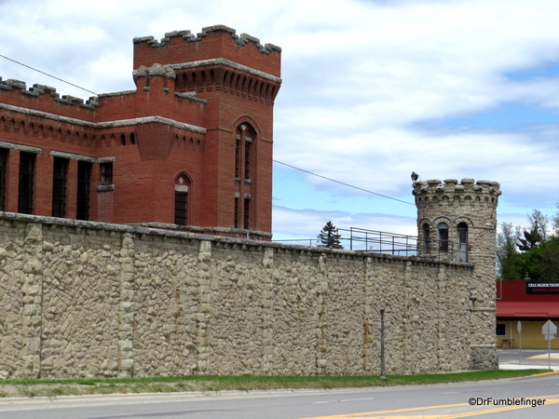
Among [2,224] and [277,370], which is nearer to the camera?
[2,224]

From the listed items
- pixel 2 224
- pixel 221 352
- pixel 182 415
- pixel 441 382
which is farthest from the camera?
pixel 441 382

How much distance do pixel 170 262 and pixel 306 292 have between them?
25.1 feet

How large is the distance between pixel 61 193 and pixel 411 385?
58.8 ft

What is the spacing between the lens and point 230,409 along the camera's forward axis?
58.3 feet

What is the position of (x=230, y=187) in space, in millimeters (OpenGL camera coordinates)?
(-2401, 1075, -42656)

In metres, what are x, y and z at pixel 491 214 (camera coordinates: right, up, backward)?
(11.10, -0.27, -45.53)

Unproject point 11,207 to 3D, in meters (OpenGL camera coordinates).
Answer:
(-11.30, 0.10, -36.66)

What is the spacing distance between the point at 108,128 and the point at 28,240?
19.4 metres

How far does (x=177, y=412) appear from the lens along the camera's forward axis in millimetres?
16609

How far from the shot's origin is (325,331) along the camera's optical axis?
33.6 meters

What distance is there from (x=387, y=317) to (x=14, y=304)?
1999 centimetres

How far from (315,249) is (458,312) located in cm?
1401

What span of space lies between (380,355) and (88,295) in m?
17.0

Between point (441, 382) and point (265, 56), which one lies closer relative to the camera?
point (441, 382)

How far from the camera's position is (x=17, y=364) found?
21484 mm

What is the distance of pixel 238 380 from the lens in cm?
2577

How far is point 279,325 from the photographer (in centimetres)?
3111

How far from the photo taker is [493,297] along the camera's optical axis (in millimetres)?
45938

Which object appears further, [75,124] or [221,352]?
[75,124]

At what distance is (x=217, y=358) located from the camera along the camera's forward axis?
2806 centimetres

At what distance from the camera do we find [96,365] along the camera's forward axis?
23844mm

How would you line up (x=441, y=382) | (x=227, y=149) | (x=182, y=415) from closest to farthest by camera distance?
(x=182, y=415) → (x=441, y=382) → (x=227, y=149)
